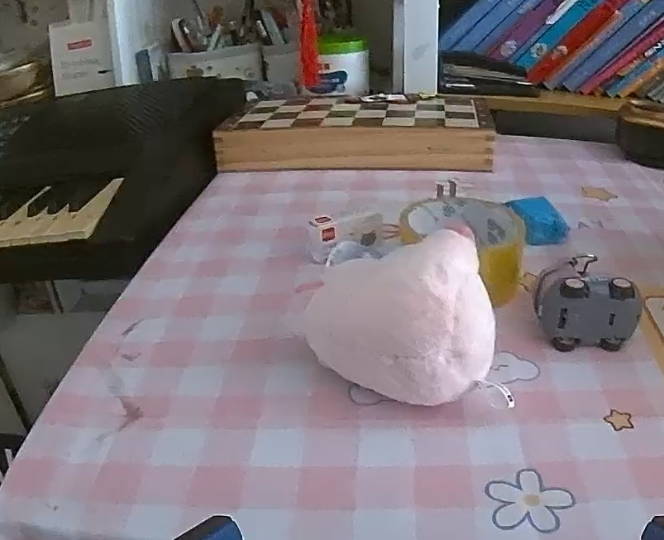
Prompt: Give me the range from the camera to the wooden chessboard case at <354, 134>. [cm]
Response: ~61 cm

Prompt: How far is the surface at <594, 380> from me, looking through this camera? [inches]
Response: ~13 in

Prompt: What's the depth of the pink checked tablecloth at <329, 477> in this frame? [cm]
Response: ~28 cm

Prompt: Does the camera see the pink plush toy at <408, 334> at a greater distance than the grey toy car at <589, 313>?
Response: no

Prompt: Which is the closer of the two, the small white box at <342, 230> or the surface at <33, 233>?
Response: the small white box at <342, 230>

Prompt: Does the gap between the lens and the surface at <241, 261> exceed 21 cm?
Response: yes

